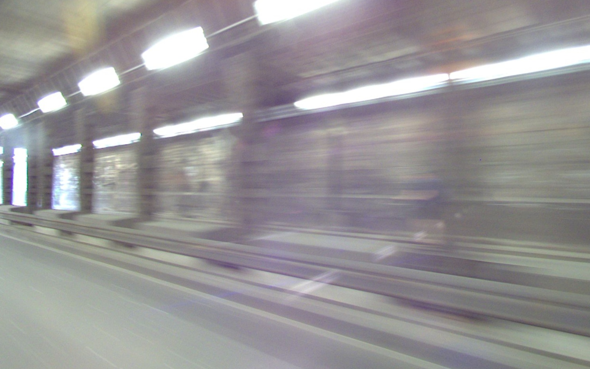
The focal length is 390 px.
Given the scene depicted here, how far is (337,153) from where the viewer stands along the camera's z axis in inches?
502

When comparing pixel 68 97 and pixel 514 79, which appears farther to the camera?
pixel 68 97

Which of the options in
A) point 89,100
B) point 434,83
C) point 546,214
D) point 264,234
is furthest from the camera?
point 264,234

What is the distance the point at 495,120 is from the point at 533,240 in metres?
2.88

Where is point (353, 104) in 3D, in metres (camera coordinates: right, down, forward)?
(1.80, -2.41, 12.01)

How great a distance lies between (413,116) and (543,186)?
144 inches

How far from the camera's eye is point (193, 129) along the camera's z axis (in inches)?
693

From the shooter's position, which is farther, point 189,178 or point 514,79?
point 189,178

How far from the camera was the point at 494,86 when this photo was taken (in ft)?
30.9

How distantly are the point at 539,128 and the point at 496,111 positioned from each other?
3.43 feet

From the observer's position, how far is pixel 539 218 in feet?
29.0

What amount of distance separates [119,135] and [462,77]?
22.2 metres

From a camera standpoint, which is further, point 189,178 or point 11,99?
point 189,178

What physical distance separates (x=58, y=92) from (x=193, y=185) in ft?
24.2

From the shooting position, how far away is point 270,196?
48.1ft

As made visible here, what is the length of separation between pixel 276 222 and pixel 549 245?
28.0 ft

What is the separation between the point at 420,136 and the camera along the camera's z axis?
35.4ft

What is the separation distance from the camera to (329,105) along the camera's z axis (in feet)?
41.2

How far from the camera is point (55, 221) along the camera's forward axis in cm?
1095

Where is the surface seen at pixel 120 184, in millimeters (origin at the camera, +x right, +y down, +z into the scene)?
(-10297, -11, 23200)

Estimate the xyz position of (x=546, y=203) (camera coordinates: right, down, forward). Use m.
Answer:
(5.67, 0.42, 8.78)

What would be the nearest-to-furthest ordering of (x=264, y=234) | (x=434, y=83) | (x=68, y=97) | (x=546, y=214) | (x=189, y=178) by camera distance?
1. (x=434, y=83)
2. (x=546, y=214)
3. (x=68, y=97)
4. (x=264, y=234)
5. (x=189, y=178)

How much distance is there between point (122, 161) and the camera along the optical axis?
908 inches
